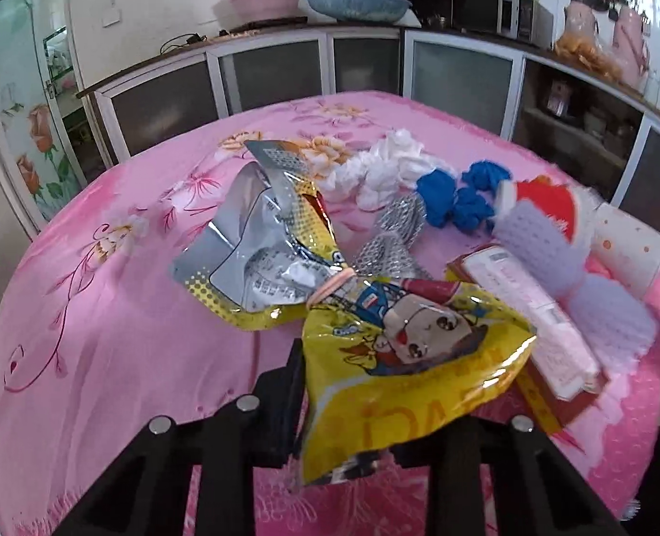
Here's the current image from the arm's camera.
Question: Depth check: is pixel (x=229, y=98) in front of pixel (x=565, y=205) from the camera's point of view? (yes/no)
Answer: No

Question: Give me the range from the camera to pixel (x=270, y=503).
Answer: 10.7 centimetres

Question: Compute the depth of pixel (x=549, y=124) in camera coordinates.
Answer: 89.8 centimetres

